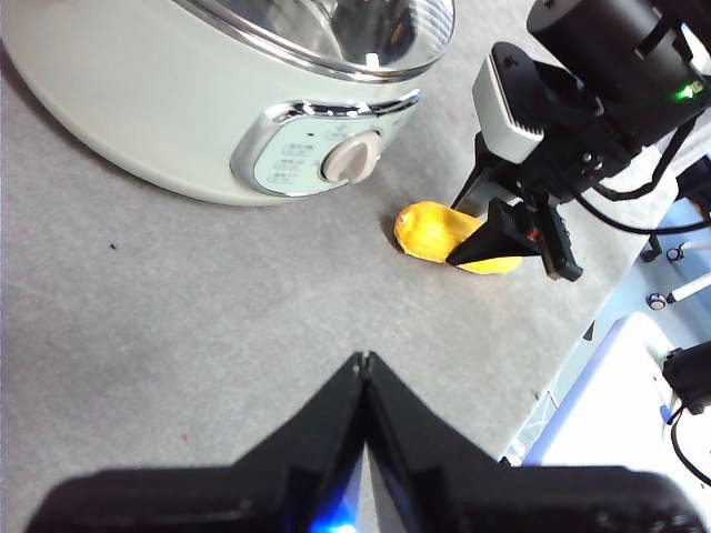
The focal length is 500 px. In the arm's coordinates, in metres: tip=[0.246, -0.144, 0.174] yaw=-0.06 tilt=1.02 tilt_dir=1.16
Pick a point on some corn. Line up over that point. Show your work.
Corn: pixel (430, 228)
Where the gripper would land: (198, 479)
Gap right in the picture ≈ 0.135 m
Gap up in the picture ≈ 0.186 m
Picture right, in the arm's axes = (cos(yaw), sin(yaw)) = (cos(-0.06), sin(-0.06)) = (0.998, -0.060)
Picture up, in the arm's axes = (-sin(yaw), cos(yaw)) = (0.060, 0.998)
Move = gap right × picture right + gap up × picture up = 0.135 × (0.998, -0.060) + 0.186 × (0.060, 0.998) = (0.146, 0.178) m
Goal = tip + move = (0.246, -0.144) + (0.146, 0.178) = (0.392, 0.034) m
Distance to move = √(0.146² + 0.178²) = 0.230 m
Lined up before the move (within 0.02 m)? 0.230 ≥ 0.02, so no
